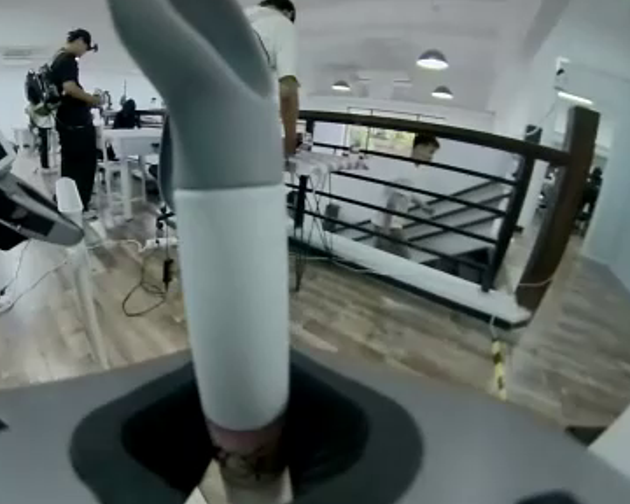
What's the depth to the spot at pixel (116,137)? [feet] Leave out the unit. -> 4.9
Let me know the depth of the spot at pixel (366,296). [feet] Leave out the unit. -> 5.2
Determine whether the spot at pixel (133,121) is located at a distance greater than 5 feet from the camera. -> yes
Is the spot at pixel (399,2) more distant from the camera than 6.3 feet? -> yes
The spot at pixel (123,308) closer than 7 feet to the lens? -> yes
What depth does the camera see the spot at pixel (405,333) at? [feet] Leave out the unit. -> 4.4
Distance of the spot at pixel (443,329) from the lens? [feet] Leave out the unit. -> 4.6
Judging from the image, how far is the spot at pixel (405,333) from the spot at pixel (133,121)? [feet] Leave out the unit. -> 11.8
